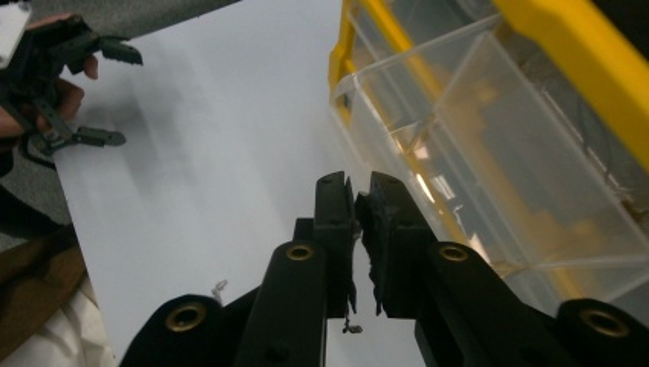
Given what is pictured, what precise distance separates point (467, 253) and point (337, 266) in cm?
2.9

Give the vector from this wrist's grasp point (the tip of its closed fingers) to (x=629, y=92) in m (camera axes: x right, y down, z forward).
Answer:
(0.100, -0.039, 0.005)

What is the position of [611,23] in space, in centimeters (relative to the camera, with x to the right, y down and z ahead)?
(11.0, -6.1, 12.6)

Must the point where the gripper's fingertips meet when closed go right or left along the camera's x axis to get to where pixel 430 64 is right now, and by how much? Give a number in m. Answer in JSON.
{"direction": "right", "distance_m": 0.044}

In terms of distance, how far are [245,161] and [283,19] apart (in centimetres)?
24.1

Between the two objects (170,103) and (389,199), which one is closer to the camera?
(389,199)

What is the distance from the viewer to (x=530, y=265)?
0.687ft

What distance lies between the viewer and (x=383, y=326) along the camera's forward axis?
1.252ft

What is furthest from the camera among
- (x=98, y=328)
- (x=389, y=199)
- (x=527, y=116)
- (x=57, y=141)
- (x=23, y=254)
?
(x=23, y=254)

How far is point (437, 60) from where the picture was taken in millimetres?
160

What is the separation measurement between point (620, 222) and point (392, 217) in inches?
4.45

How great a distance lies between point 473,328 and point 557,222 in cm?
14.8

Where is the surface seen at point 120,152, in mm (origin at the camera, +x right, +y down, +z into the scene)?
(-272, -41, 441)

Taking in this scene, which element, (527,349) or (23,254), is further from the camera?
(23,254)

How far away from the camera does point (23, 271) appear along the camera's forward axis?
474 mm

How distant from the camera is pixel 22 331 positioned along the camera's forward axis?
40.5 cm

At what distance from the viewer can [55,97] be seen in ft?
1.120

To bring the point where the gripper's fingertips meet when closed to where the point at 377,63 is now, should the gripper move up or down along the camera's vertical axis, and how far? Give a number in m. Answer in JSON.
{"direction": "up", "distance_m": 0.057}

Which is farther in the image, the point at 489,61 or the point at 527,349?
the point at 489,61

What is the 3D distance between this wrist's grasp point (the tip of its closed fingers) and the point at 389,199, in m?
0.028

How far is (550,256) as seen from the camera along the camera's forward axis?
0.607 ft

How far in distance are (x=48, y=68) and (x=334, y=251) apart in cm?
39.7

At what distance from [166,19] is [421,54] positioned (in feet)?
4.792

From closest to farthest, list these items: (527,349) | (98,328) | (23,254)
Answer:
(527,349), (98,328), (23,254)

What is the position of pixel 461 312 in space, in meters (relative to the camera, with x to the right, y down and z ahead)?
(0.023, 0.022, 0.055)

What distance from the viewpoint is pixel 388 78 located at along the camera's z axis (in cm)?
15.8

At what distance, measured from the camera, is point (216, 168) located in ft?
1.431
